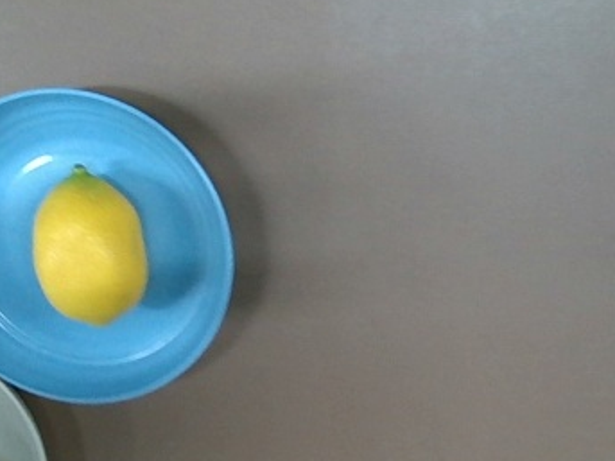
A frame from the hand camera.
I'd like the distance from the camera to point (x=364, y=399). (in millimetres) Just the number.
452
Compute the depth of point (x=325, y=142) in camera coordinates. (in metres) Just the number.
0.413
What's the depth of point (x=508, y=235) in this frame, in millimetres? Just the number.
419
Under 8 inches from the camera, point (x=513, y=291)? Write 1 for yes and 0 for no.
0
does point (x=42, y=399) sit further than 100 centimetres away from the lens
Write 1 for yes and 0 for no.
0
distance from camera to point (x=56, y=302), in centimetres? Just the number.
38.6
